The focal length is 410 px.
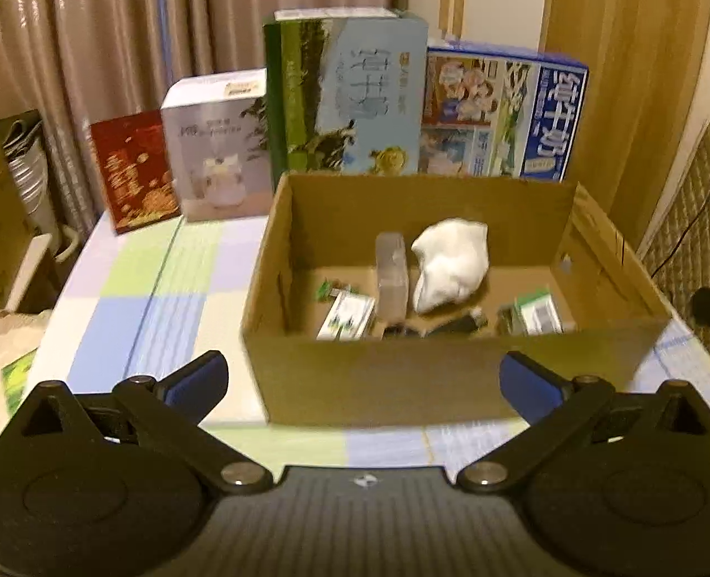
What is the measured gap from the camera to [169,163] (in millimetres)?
509

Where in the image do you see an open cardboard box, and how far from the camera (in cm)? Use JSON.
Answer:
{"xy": [431, 374], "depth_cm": 29.1}

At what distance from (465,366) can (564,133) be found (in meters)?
0.507

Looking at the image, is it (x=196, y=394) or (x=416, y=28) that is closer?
(x=196, y=394)

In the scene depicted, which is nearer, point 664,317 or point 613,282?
point 664,317

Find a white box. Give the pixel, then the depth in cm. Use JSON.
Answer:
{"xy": [218, 146], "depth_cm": 49.6}

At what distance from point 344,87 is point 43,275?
1176mm

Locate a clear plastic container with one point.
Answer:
[393, 274]

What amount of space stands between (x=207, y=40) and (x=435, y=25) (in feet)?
2.453

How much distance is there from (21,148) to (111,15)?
1.787ft

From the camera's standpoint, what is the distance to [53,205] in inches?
50.86

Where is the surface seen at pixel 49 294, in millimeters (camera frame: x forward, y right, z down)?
(1113, -1023, 45)

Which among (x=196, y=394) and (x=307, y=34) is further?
(x=307, y=34)

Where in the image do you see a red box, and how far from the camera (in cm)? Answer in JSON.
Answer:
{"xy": [131, 168], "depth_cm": 49.3}

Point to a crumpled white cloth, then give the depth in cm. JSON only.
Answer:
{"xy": [451, 263], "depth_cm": 42.6}

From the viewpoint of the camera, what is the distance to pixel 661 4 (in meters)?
0.516

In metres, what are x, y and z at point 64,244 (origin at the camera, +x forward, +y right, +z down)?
(1.398, -1.200, -0.152)

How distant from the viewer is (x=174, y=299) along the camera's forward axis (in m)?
0.463

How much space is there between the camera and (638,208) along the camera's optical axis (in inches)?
35.34

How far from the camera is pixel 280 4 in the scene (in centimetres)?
109.8

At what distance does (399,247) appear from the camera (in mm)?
445

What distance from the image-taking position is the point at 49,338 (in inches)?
15.74
